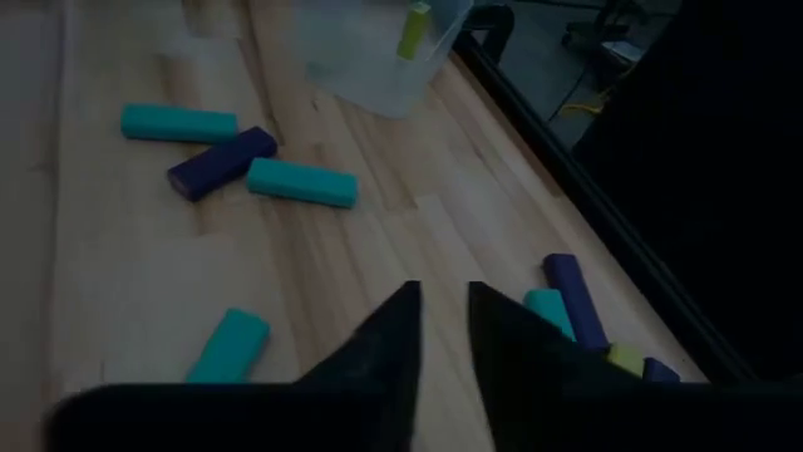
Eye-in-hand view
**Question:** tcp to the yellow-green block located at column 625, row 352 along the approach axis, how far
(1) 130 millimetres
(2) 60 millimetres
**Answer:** 1

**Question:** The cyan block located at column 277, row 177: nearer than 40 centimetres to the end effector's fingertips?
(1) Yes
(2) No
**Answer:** 1

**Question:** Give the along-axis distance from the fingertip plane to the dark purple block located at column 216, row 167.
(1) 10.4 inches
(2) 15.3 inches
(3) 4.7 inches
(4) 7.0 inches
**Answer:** 4

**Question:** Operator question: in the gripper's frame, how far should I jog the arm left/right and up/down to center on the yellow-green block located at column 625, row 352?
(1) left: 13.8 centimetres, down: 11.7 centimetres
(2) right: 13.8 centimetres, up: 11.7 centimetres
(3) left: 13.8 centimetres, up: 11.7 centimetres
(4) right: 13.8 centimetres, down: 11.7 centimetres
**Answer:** 4

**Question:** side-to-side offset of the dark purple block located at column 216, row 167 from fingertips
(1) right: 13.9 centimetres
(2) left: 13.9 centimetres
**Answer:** 2

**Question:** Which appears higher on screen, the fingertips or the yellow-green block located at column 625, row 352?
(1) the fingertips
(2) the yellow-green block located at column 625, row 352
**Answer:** 1

